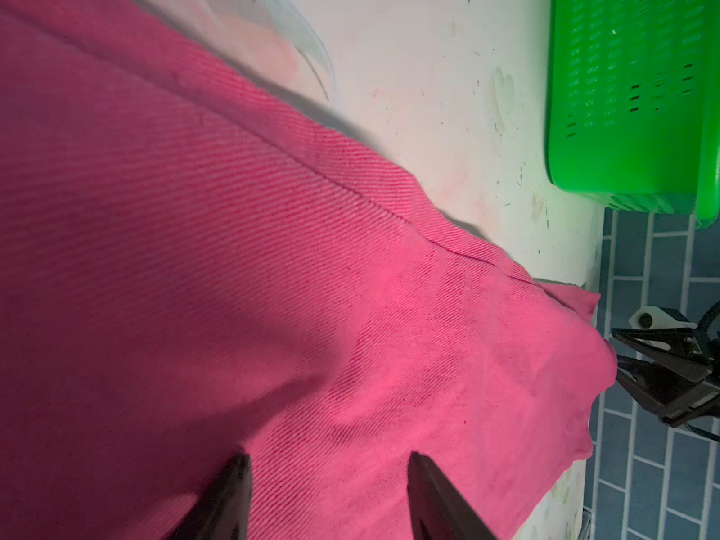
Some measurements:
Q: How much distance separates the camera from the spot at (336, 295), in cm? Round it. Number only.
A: 11
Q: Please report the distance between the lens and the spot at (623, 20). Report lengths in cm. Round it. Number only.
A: 25
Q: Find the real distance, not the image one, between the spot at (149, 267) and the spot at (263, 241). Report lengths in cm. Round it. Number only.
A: 3
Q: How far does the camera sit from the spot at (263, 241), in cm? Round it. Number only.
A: 8
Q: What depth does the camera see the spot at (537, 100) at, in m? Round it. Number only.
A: 0.27
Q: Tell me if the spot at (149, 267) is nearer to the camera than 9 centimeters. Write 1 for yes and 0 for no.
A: 1
